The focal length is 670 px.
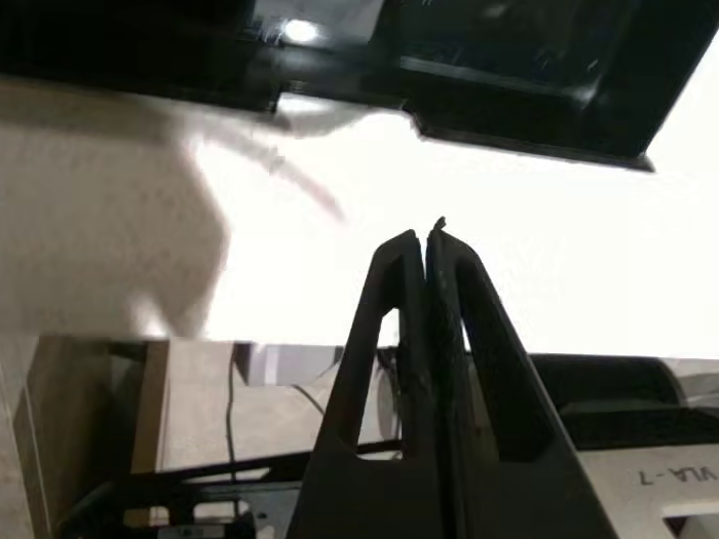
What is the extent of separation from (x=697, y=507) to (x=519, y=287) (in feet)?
0.83

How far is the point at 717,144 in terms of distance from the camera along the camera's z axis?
27.9 cm

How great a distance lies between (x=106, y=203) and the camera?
25.7 cm

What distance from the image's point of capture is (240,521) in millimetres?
420

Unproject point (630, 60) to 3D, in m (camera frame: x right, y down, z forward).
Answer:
(0.093, -0.071, 0.228)

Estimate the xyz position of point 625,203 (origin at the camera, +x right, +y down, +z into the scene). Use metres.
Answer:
(0.117, -0.029, 0.292)

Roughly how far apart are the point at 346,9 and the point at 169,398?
1.45 m

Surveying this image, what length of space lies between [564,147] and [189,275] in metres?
0.16

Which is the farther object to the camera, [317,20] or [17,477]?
[17,477]

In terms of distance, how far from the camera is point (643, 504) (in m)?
0.43

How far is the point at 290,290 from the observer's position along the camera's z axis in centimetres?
29.6

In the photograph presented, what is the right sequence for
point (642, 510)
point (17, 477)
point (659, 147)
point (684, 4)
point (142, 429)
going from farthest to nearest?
point (142, 429), point (17, 477), point (642, 510), point (659, 147), point (684, 4)

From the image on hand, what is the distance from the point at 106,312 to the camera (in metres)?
0.29

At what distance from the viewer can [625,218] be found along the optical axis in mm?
297

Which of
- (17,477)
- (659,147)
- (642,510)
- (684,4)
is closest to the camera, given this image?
(684,4)

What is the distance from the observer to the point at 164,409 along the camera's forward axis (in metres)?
1.32

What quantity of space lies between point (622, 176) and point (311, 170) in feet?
0.43

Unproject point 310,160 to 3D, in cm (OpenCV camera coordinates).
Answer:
(-1.8, -4.1, 25.8)

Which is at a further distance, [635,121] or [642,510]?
[642,510]

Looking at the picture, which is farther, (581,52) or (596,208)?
(596,208)

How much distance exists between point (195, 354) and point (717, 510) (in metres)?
1.19

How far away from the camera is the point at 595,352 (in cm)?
35.2

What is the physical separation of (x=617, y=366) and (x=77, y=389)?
2.880 feet
